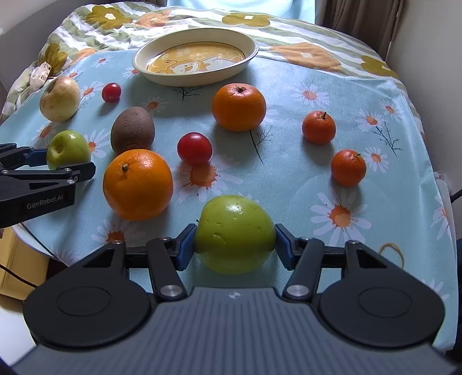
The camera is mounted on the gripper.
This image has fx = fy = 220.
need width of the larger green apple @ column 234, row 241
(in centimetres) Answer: Around 4.5cm.
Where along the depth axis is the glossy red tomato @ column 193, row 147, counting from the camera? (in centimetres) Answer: Around 18.9cm.
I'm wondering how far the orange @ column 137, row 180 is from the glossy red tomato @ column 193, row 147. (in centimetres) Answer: Around 6.4cm.
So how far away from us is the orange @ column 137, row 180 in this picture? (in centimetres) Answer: Around 14.3cm.
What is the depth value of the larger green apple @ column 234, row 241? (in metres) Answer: Around 0.108m.
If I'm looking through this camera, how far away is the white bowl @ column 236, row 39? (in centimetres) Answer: Around 32.6cm.
